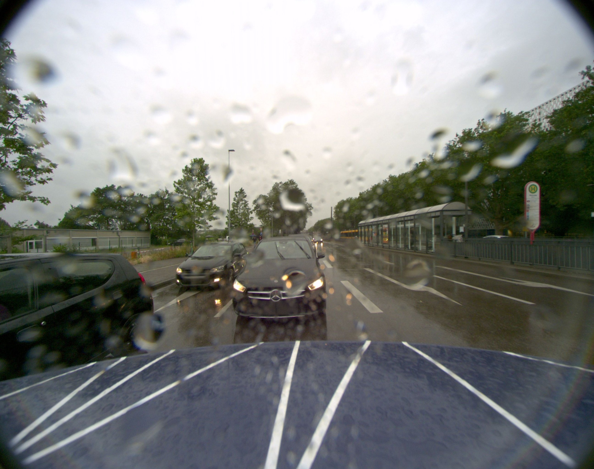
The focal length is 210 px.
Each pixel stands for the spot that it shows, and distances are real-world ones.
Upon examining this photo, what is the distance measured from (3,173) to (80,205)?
2756 inches

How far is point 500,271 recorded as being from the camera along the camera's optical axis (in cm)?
789

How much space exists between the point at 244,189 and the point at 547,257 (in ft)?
97.7

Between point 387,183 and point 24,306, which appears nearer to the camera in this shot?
point 24,306

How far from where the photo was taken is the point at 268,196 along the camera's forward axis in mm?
59890

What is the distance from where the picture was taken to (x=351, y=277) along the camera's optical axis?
805 cm

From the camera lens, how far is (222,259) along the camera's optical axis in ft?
23.5

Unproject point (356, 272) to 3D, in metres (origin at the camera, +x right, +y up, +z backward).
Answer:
(2.49, -1.53, -8.89)

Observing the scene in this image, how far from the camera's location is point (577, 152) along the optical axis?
2042 centimetres

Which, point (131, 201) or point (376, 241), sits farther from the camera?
point (131, 201)

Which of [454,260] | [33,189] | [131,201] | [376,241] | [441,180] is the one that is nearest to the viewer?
[33,189]

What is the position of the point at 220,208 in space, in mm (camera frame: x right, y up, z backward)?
(-7571, 2759, -20405)

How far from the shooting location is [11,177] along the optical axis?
682cm

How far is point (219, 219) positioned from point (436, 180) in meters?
36.1

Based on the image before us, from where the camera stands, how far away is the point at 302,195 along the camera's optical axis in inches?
2440

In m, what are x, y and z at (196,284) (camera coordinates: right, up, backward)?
(-2.90, -1.35, -5.92)

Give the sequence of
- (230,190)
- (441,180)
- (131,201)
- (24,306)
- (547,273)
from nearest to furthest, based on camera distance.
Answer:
1. (24,306)
2. (547,273)
3. (230,190)
4. (441,180)
5. (131,201)

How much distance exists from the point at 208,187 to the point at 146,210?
4901cm

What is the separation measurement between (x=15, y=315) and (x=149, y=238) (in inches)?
2544

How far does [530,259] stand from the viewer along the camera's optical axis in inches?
295

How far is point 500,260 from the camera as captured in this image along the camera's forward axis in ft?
28.1

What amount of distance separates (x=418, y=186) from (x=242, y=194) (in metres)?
32.0
